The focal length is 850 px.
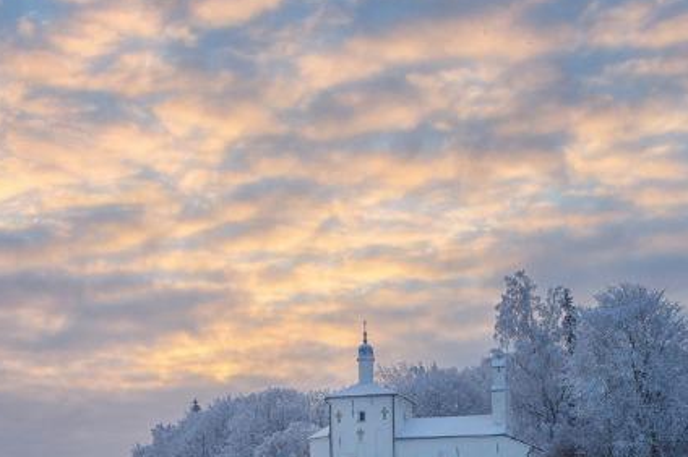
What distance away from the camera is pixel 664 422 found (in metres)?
52.2

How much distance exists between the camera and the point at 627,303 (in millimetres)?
55959

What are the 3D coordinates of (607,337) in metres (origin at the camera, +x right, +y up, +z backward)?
(16.09, -6.93, -54.74)

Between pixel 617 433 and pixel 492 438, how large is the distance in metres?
7.43

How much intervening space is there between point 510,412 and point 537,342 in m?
6.10

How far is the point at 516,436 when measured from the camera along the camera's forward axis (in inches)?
2298

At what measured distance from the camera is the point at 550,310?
65675 mm

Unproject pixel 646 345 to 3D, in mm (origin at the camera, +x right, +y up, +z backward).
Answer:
(18163, -7318, -54115)

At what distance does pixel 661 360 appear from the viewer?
2108 inches

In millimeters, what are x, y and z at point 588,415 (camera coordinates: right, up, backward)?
(14810, -11623, -53710)

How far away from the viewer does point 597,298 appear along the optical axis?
189ft

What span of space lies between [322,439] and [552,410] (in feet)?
54.8

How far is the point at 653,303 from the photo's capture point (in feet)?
183

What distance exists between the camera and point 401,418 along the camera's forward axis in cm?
5934

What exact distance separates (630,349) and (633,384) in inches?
84.4

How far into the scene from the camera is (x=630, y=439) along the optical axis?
52836 millimetres
